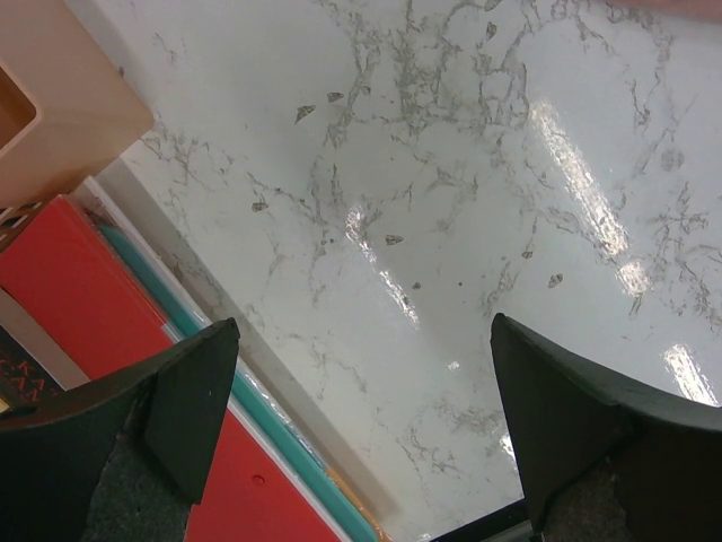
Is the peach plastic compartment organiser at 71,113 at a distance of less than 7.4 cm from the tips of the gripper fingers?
No.
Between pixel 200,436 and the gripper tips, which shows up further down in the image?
Pixel 200,436.
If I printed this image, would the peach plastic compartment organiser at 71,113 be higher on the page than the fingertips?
Yes.
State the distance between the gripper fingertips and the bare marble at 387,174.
About 13.8 cm.
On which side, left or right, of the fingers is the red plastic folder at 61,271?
Left.
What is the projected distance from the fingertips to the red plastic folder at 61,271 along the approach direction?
About 7.8 cm.
